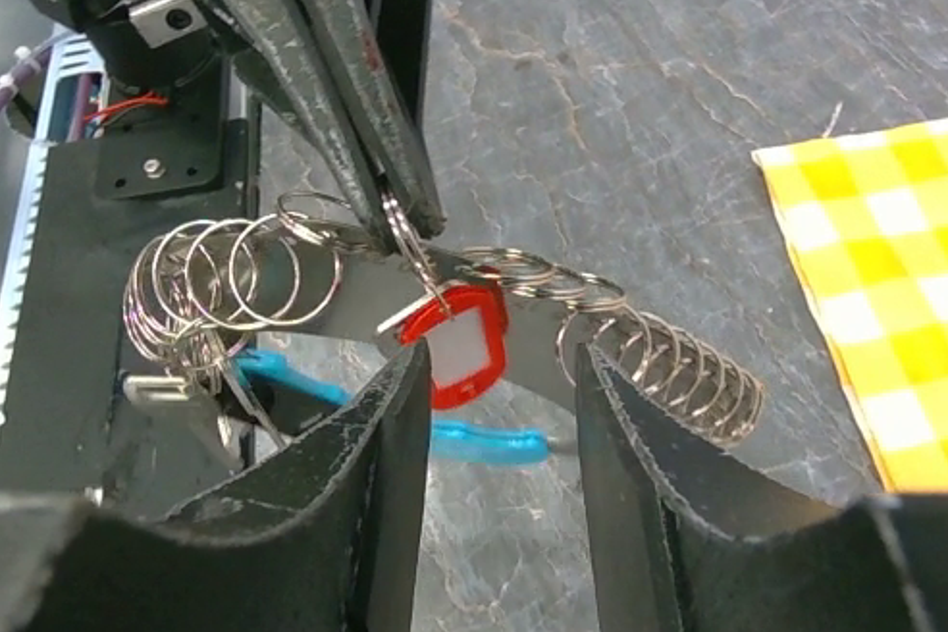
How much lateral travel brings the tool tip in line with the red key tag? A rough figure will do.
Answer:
0.01m to the left
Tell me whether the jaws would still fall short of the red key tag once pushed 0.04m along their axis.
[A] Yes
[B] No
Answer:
B
